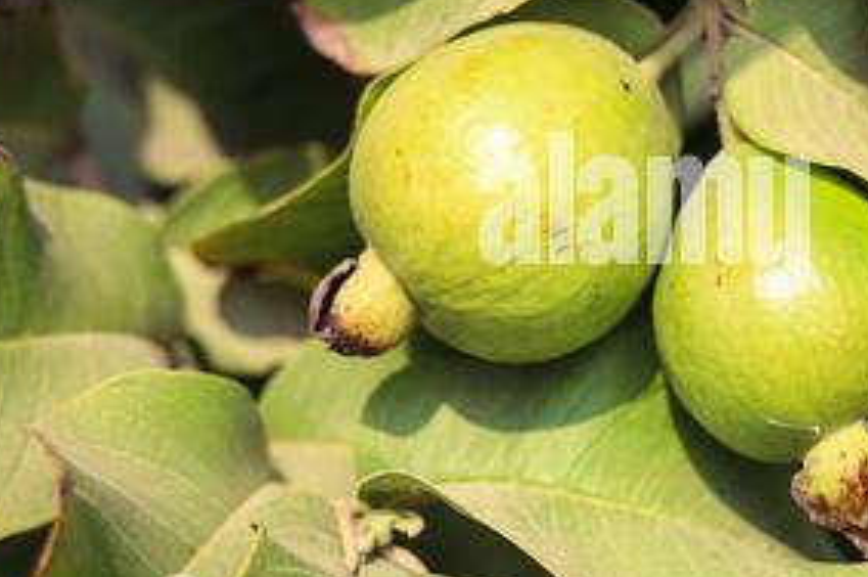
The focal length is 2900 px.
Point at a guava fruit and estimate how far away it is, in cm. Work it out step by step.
Pixel: (795, 326)
Edge pixels: (737, 148), (866, 547)
Size in the image = √((866 - 737)² + (547 - 148)²) = 419 px
True size ≈ 7.8 cm
Depth = focal length × true size / size in the image = 2900 × 7.8 / 419 = 54.0 cm
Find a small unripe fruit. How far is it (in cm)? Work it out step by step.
Pixel: (504, 197)
Edge pixels: (363, 351), (630, 56)
Size in the image = √((630 - 363)² + (351 - 56)²) = 398 px
True size ≈ 7.4 cm
Depth = focal length × true size / size in the image = 2900 × 7.4 / 398 = 53.9 cm
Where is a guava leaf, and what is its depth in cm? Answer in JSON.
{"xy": [605, 501], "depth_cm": 55.3}
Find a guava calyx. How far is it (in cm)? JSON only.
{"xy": [854, 489], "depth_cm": 53.5}
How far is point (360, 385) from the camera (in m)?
0.583
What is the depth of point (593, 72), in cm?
54.5
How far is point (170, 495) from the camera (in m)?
0.544
